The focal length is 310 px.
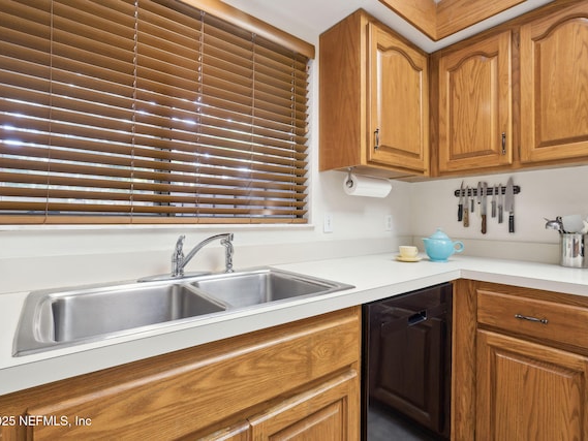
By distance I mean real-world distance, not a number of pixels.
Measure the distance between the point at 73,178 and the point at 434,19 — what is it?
1907 mm

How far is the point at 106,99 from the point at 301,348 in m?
1.09

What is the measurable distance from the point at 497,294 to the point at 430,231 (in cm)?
91

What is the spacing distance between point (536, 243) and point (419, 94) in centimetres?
106

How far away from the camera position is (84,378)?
0.58 metres

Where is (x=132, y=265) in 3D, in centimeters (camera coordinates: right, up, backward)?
(-59, -17, -117)

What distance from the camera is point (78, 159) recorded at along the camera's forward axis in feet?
3.56

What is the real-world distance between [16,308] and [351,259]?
137cm

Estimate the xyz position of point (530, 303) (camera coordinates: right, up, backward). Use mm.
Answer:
(941, -328, -1173)

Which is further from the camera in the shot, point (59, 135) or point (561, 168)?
point (561, 168)

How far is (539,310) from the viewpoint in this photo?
1149 mm

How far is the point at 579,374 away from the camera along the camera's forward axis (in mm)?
1055

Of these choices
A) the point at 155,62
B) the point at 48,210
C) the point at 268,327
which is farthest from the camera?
the point at 155,62

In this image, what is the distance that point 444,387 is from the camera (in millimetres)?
1321

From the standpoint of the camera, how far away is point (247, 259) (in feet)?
4.71

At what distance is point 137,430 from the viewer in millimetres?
618

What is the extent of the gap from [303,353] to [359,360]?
258 mm

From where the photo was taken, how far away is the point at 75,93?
1.09 metres

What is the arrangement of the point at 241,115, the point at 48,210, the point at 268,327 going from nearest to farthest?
the point at 268,327
the point at 48,210
the point at 241,115

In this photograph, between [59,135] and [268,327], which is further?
[59,135]

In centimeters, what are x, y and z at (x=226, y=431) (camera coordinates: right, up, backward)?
(-16, -50, -74)

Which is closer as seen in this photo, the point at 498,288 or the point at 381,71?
the point at 498,288

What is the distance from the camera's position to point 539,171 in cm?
164
